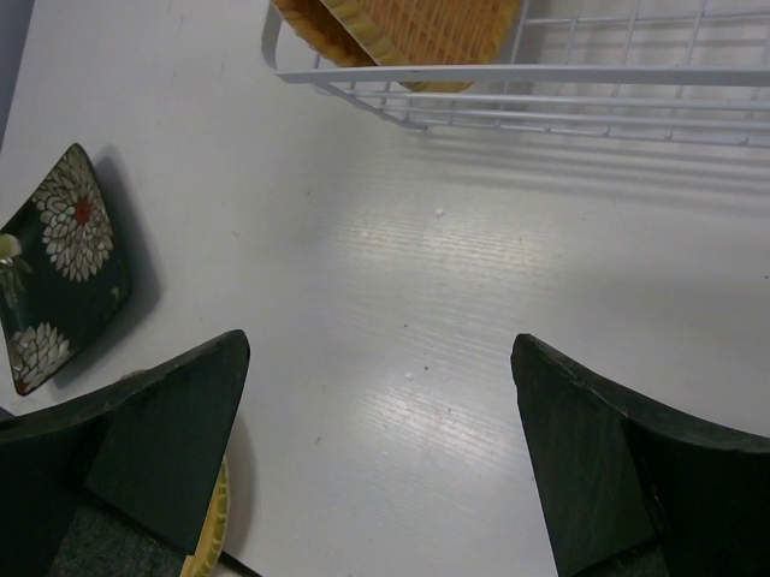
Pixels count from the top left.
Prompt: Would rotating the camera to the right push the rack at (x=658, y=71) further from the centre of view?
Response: no

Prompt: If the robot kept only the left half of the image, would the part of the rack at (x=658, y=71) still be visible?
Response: no

